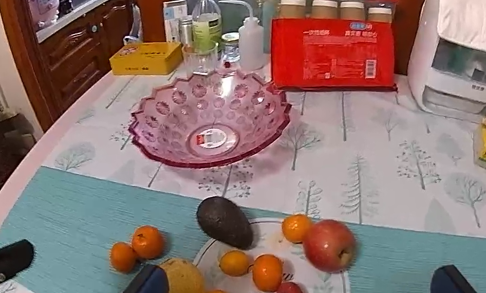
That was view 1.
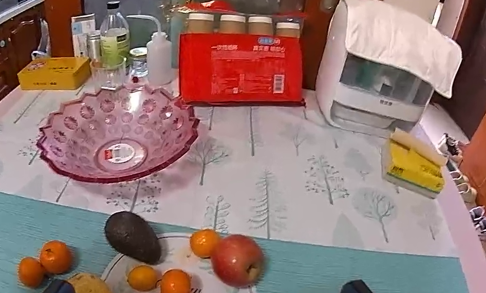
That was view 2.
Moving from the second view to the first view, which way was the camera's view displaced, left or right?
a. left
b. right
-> a.
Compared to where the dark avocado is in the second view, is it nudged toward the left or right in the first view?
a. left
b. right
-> b.
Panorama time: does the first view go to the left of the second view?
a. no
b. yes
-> b.
